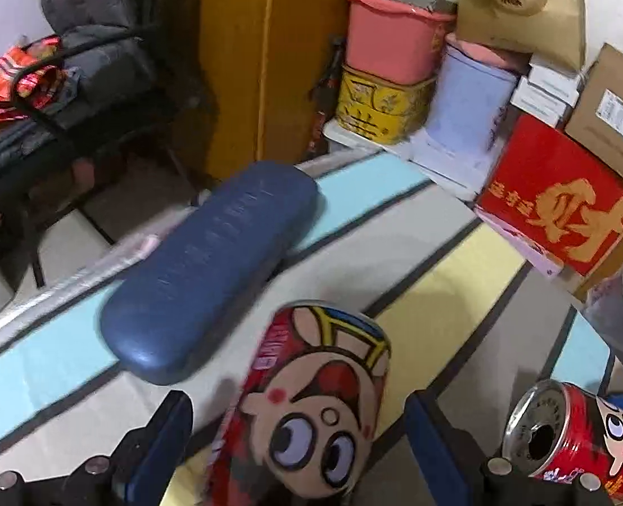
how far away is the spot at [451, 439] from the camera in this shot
7.9 centimeters, roughly.

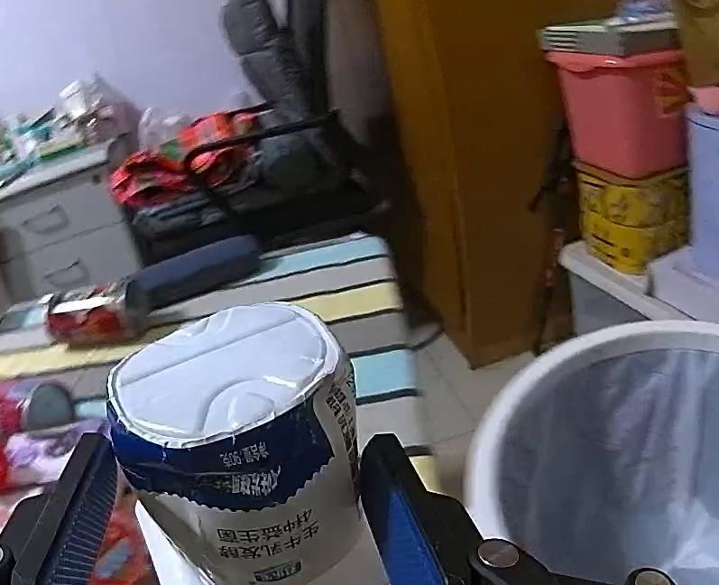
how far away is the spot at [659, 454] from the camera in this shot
33.1 centimeters, roughly.

